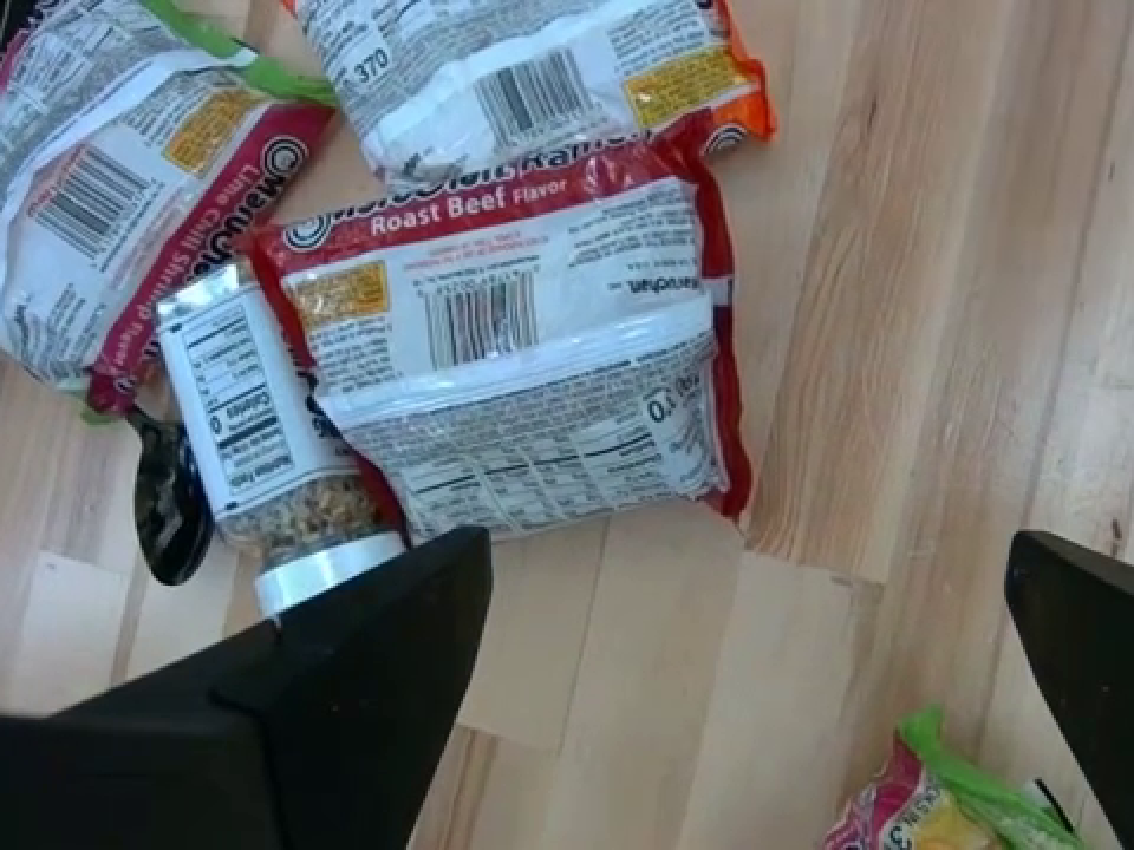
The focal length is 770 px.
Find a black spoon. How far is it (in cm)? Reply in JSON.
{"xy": [173, 518], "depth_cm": 25.4}
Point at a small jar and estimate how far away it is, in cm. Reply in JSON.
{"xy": [284, 485], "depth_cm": 22.3}
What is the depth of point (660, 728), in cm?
24.1
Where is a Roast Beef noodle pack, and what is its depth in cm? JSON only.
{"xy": [509, 296], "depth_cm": 19.8}
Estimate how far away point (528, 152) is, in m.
0.220
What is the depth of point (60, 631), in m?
0.291
